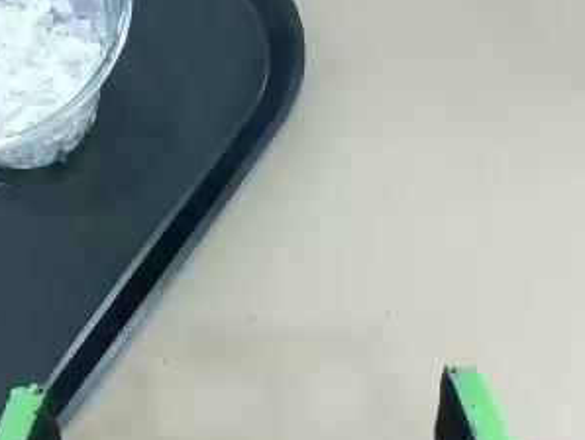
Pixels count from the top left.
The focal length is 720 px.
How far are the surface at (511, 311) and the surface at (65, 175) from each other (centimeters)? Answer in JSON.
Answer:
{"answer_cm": 19.9}
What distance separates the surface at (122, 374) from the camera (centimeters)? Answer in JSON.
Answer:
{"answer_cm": 27.8}
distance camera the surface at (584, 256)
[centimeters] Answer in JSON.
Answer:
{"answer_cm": 31.3}
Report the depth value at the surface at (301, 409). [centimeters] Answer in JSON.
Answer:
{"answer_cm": 28.6}
